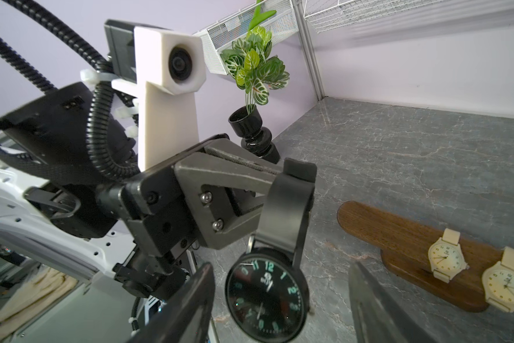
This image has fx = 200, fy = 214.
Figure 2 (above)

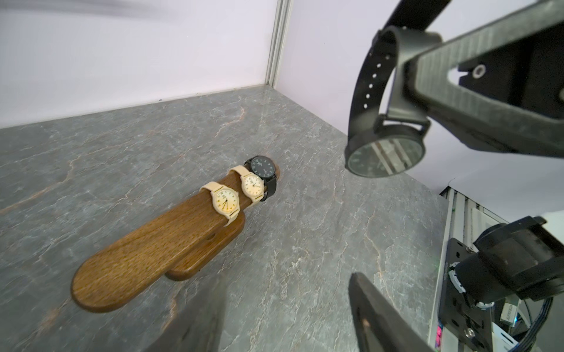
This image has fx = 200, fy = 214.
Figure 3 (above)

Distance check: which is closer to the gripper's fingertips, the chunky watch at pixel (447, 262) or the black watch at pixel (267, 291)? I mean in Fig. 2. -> The black watch.
